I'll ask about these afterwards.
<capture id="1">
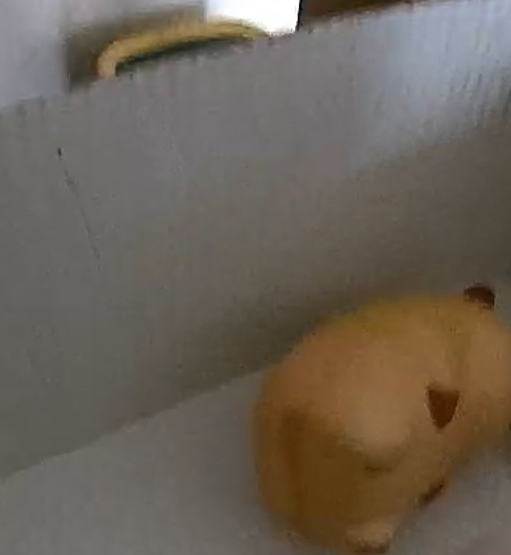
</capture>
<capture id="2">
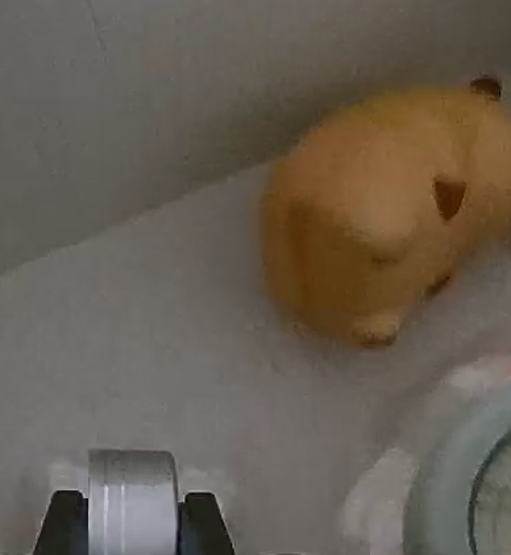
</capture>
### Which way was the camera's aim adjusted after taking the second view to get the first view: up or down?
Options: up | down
up

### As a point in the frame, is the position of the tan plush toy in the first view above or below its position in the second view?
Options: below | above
below

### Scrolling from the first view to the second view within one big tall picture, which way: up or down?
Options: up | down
down

